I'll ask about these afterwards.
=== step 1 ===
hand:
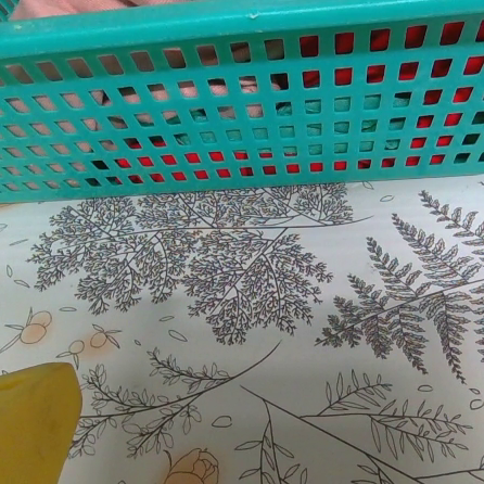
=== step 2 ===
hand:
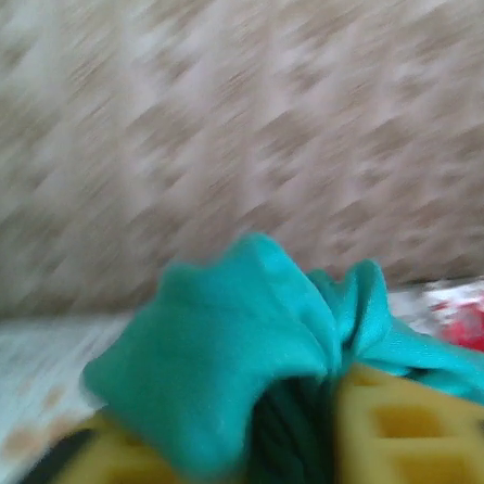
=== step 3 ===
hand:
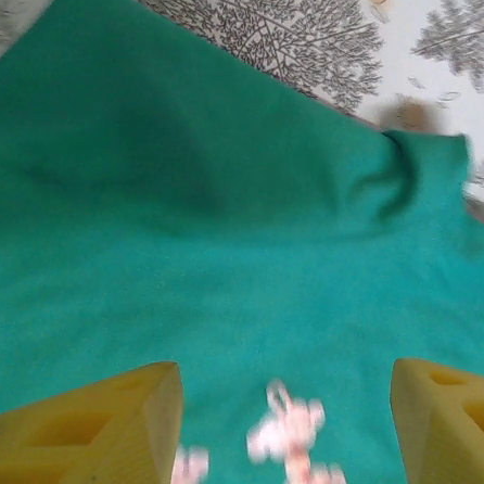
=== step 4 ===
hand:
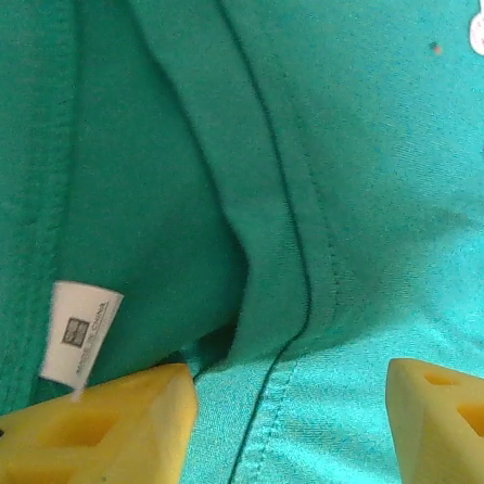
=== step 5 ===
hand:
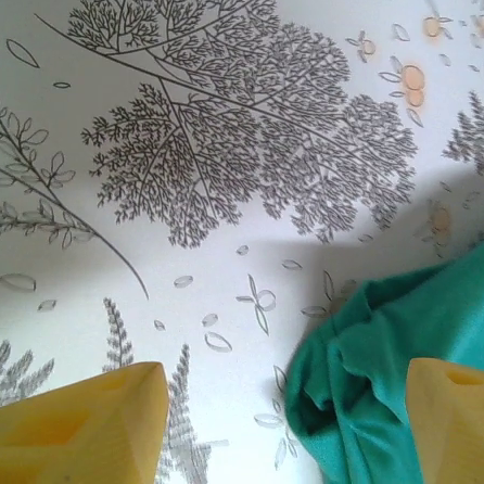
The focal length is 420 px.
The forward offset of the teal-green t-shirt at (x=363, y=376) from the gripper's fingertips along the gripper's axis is 3 cm.
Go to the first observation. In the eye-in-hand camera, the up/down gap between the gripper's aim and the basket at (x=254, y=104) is 4 cm up.
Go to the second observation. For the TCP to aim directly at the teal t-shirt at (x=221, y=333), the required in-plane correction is 1 cm left and 2 cm up.
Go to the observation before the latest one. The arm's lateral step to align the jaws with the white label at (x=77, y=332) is 4 cm left.
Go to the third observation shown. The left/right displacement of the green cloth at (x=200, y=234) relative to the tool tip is 3 cm left.
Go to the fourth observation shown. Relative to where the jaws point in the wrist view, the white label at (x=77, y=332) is 2 cm up.
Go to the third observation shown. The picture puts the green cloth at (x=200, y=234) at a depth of 15 cm.
